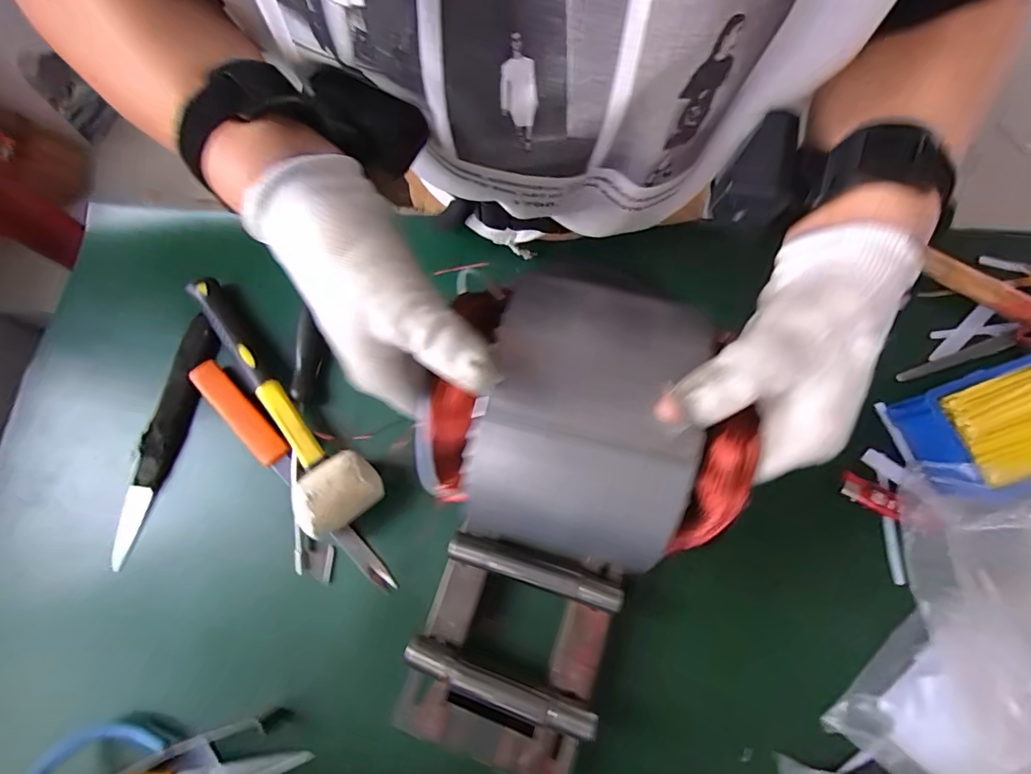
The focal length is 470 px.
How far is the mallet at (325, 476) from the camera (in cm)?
41.9
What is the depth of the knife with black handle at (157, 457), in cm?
44.5
